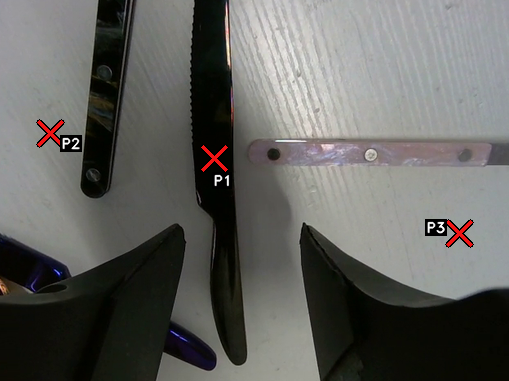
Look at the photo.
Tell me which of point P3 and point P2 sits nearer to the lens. Point P2 is closer.
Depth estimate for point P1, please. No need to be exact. 149 mm from the camera.
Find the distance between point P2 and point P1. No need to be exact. Roughly 77 mm in a straight line.
